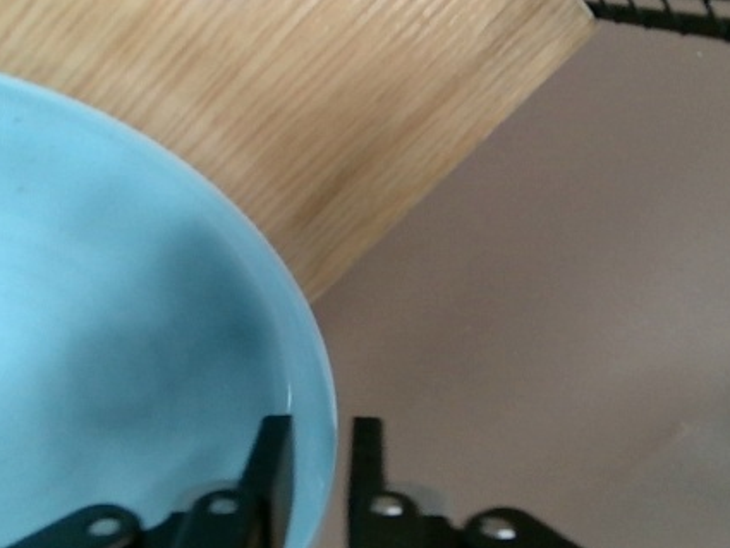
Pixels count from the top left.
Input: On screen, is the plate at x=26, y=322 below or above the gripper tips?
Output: above
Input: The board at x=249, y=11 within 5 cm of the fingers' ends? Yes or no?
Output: no
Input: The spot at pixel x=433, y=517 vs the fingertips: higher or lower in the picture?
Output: lower
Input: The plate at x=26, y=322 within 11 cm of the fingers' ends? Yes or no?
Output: yes
